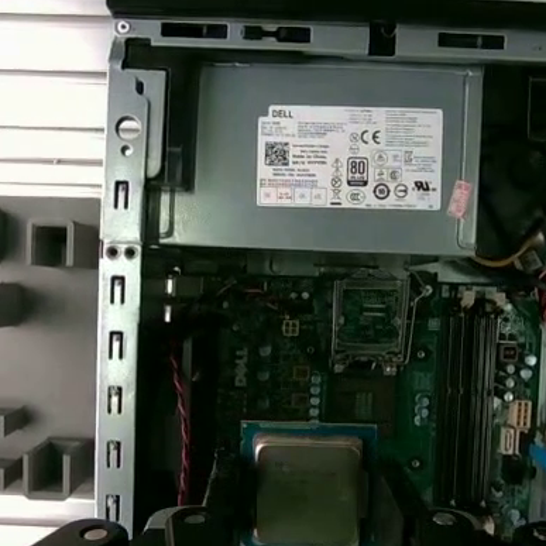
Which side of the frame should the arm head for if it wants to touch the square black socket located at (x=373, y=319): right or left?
right
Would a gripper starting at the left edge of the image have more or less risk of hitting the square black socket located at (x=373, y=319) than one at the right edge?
less
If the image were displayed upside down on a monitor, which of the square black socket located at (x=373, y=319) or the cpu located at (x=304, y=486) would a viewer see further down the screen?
the square black socket
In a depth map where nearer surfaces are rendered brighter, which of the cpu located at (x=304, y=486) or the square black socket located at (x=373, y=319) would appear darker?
the square black socket
